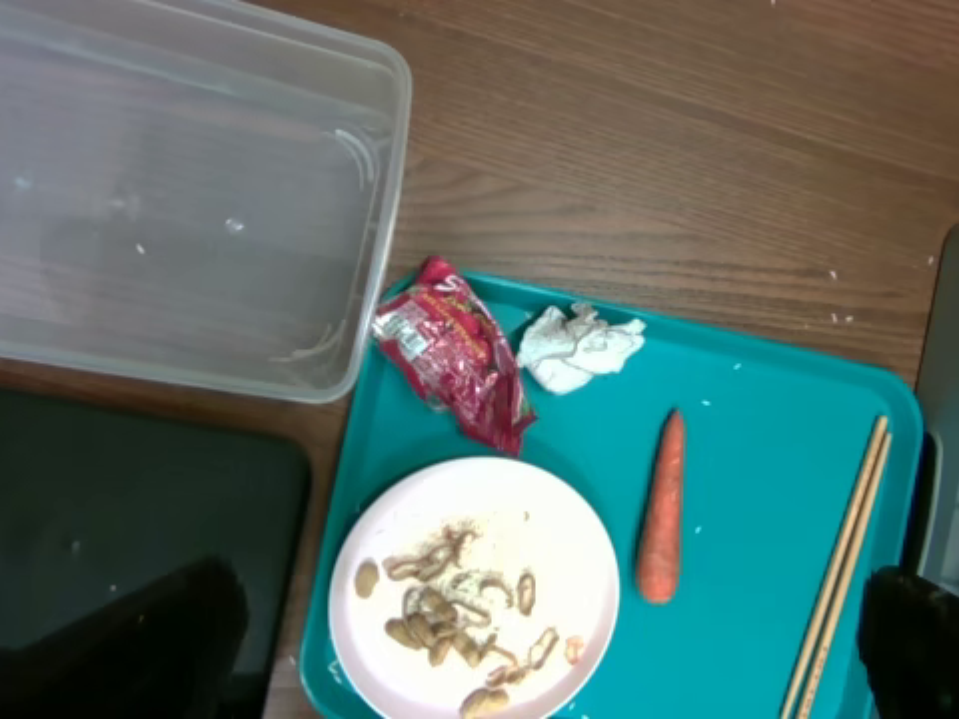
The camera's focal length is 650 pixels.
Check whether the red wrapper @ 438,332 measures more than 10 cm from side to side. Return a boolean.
False
